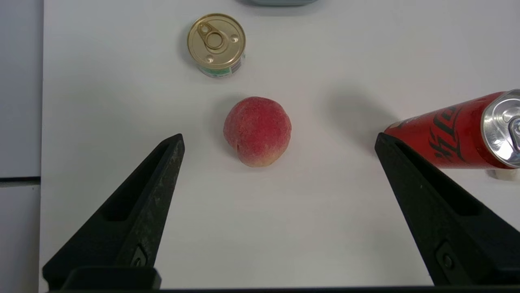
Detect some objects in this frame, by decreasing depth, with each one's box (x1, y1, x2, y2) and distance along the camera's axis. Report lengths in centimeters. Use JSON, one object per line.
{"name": "beige object", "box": [492, 169, 518, 181], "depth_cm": 32.1}
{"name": "small gold tin can", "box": [187, 13, 246, 78], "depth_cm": 29.7}
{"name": "red peach", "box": [223, 96, 292, 167], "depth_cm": 24.8}
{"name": "red soda can", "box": [384, 90, 520, 169], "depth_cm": 17.8}

